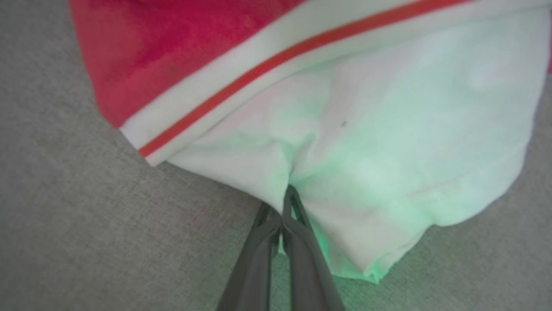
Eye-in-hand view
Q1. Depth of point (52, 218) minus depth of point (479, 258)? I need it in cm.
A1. roughly -2.3 cm

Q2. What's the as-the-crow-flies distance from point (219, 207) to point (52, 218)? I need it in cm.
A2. roughly 6.8 cm

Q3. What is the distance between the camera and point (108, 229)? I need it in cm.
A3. roughly 8.6 cm

